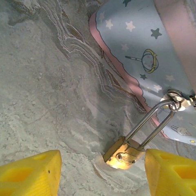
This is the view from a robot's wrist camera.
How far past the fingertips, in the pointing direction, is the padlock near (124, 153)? 1.2 inches.
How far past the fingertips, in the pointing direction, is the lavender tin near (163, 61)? 1.4 inches.
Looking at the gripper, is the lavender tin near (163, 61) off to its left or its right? Right.
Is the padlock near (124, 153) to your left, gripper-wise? No.
